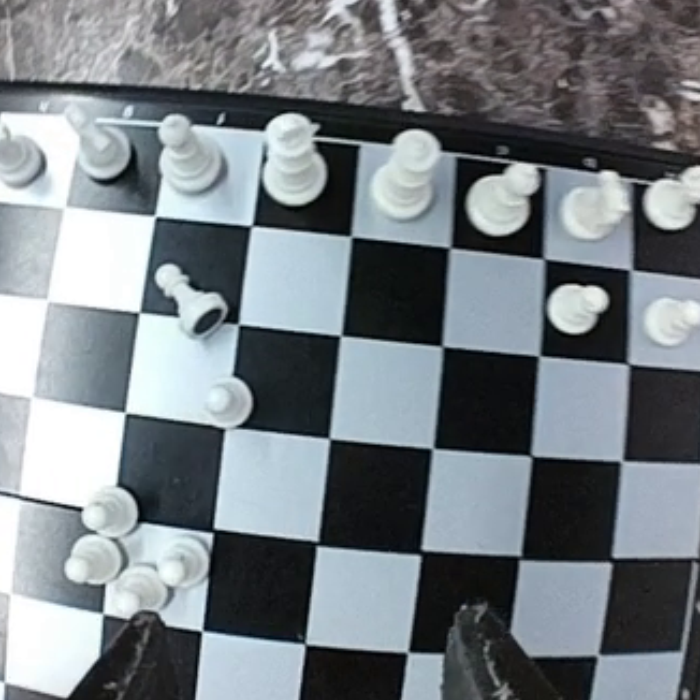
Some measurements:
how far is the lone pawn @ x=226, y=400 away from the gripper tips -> I estimate 11.0 cm.
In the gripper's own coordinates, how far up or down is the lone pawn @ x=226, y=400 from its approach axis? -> It's 3.0 cm down in the gripper's frame.
